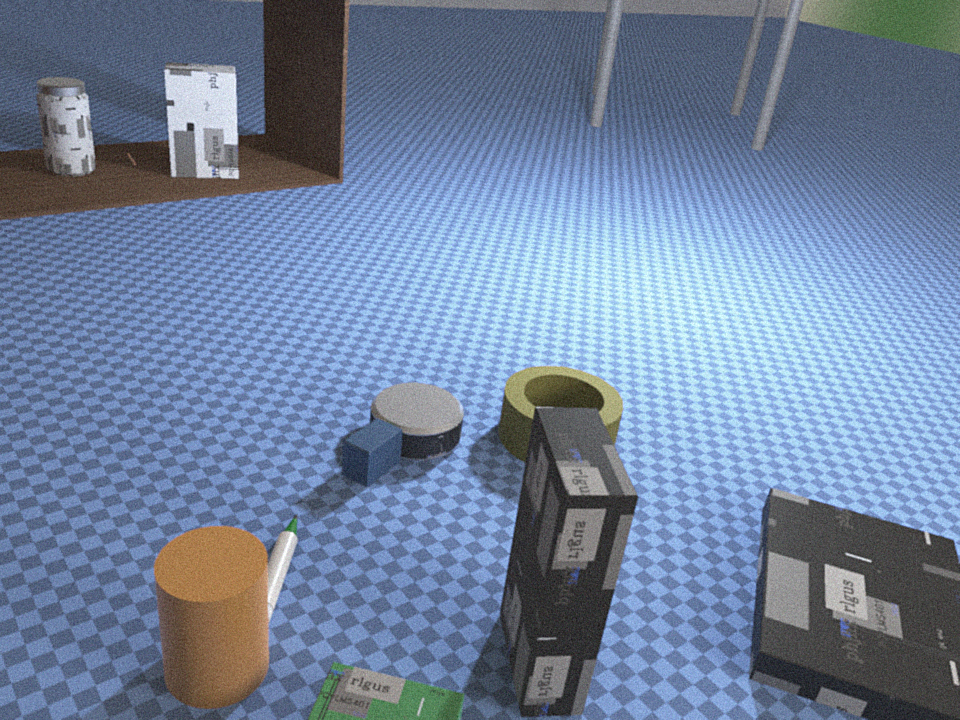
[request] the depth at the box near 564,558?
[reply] 18.2 in
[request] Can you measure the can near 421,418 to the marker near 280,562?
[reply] 7.7 in
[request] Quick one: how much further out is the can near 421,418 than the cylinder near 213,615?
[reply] 10.8 in
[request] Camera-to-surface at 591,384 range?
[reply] 31.7 in
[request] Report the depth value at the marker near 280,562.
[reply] 23.6 in
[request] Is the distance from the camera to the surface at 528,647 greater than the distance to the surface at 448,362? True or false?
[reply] false
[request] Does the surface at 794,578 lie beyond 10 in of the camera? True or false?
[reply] true
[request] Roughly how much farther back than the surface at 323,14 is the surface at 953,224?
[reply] 11.0 in
